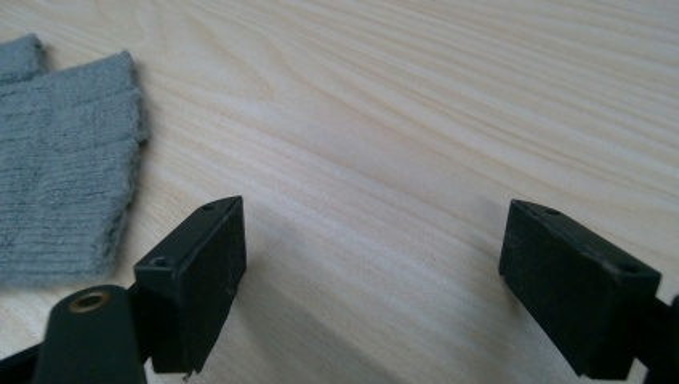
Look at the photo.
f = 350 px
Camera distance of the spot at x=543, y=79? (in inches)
5.7 in, roughly.
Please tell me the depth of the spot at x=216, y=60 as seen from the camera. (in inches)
Somewhere near 5.8 in.
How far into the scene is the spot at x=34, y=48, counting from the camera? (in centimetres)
Somewhere near 14.2 cm.
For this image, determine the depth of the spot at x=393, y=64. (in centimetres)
Close to 14.7 cm.
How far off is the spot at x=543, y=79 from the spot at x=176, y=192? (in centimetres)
I get 15.0 cm.
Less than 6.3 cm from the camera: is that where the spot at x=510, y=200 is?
No
